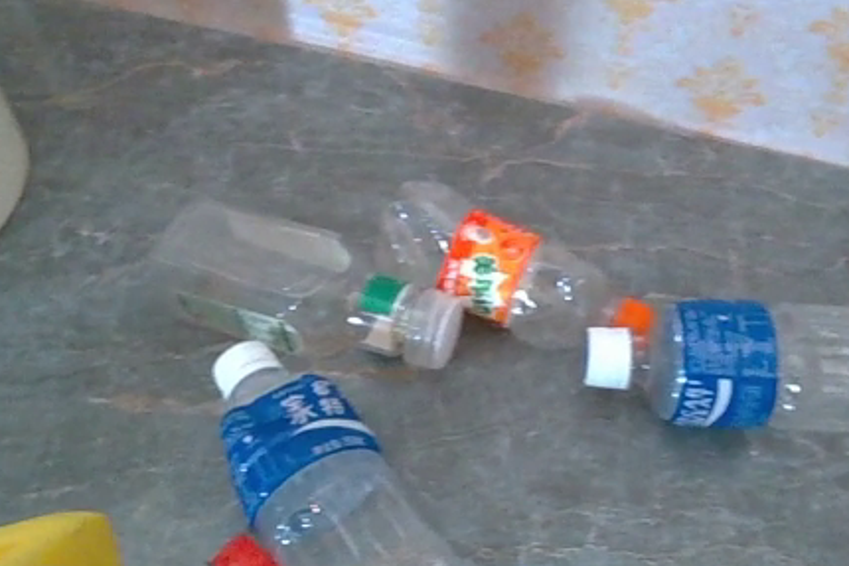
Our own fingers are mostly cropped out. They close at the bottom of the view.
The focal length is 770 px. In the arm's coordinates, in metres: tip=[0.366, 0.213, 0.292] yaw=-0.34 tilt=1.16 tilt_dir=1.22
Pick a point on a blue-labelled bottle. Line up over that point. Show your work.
Blue-labelled bottle: pixel (721, 363)
Going straight down, the gripper lands: below the picture
Offset right in the picture ≈ 0.106 m
Offset up in the picture ≈ 0.163 m
Picture right, in the arm's axes = (cos(yaw), sin(yaw)) = (cos(-0.34), sin(-0.34)) = (0.943, -0.333)
Picture up, in the arm's axes = (-sin(yaw), cos(yaw)) = (0.333, 0.943)
Move = offset right · picture right + offset up · picture up = 0.106 · (0.943, -0.333) + 0.163 · (0.333, 0.943) = (0.154, 0.118) m
Target = tip + move = (0.366, 0.213) + (0.154, 0.118) = (0.520, 0.331) m
Distance to move = √(0.154² + 0.118²) = 0.194 m
Lined up before moving (within 0.02 m)? 0.194 ≥ 0.02, so no
